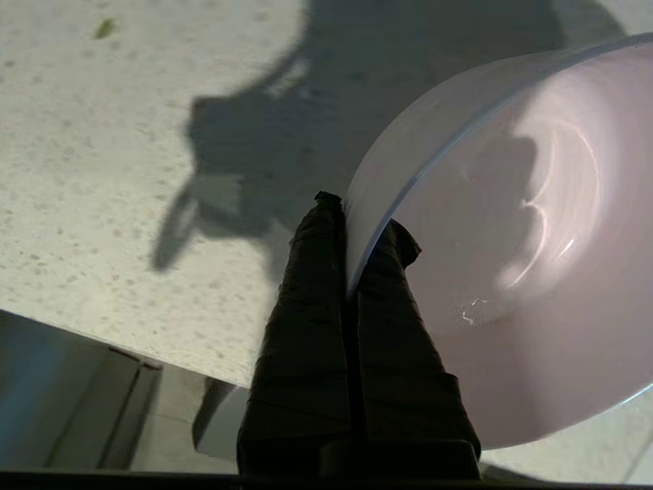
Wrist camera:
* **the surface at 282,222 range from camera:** 19.1 cm
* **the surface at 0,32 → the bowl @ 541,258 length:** 22.4 cm
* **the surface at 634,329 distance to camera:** 17.3 cm
